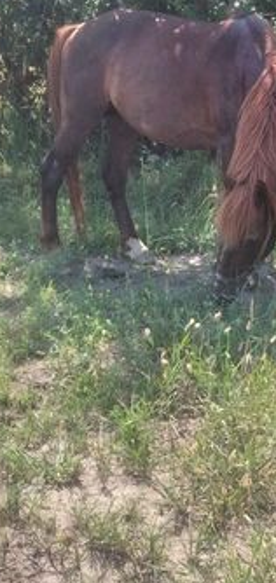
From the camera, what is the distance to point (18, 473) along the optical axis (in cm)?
295

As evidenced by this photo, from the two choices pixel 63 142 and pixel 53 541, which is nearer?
pixel 53 541

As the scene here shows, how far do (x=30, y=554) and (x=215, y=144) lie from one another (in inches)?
103

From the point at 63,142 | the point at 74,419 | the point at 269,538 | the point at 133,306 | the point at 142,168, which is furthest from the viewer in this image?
the point at 142,168

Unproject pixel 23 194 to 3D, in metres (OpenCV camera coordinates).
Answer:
(-0.81, -0.69, 6.15)

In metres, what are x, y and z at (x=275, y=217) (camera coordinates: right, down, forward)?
(0.62, -0.33, 3.89)

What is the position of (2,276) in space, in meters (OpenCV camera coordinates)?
(-0.72, -0.09, 4.69)

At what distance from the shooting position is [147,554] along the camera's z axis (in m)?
2.56

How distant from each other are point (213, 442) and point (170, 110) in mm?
2196

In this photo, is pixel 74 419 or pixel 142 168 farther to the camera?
pixel 142 168

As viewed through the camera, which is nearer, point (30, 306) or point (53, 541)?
point (53, 541)

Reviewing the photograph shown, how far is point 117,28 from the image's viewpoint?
4.87 meters

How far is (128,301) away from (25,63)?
4082mm

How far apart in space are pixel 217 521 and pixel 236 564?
0.29m

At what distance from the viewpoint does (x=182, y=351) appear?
11.7 ft

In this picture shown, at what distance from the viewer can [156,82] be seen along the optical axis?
4613 mm

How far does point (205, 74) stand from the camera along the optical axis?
14.6 ft

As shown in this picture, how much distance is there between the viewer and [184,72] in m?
4.52

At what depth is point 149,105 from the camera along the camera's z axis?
4656mm

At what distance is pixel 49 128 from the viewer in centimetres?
717

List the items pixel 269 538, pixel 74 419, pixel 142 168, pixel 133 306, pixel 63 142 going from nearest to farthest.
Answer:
pixel 269 538 → pixel 74 419 → pixel 133 306 → pixel 63 142 → pixel 142 168

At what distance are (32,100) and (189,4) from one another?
5.94 feet

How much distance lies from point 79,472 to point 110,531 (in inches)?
15.1
